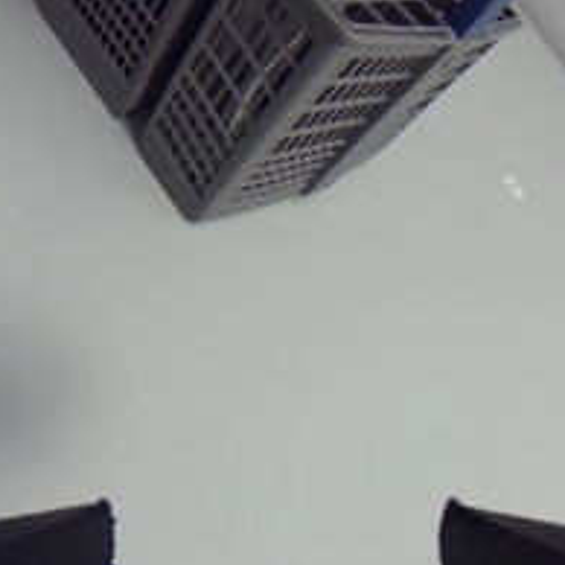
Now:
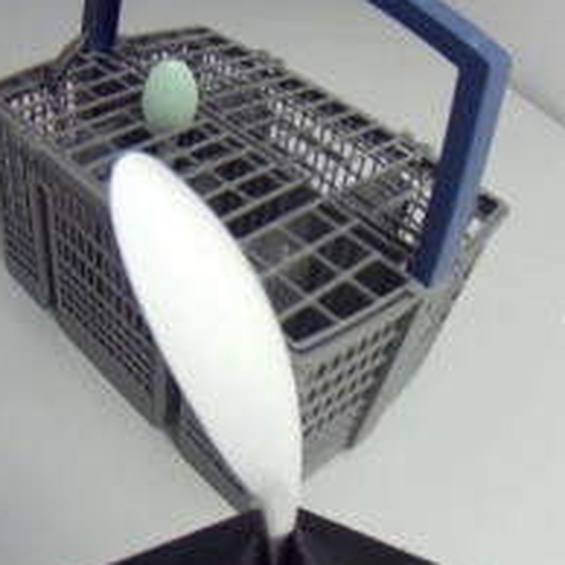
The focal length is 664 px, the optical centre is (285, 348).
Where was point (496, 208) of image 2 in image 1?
[512, 18]
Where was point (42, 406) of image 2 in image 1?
out of view
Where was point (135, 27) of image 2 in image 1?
out of view
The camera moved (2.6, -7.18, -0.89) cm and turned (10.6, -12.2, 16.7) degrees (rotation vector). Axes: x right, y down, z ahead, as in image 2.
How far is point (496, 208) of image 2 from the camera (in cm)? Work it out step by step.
In image 1: (512, 18)
Lens distortion: too large to triangulate
Depth ~ 28.6 cm
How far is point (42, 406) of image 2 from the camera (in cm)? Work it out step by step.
In image 1: out of view, so can't triangulate
Depth ~ 31.6 cm
